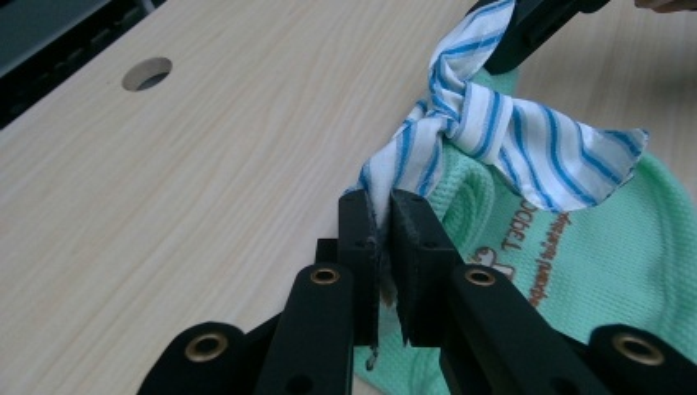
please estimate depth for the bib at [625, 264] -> Looks like 7.1in.
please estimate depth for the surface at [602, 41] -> Looks like 10.6in.
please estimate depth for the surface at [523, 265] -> Looks like 7.3in.
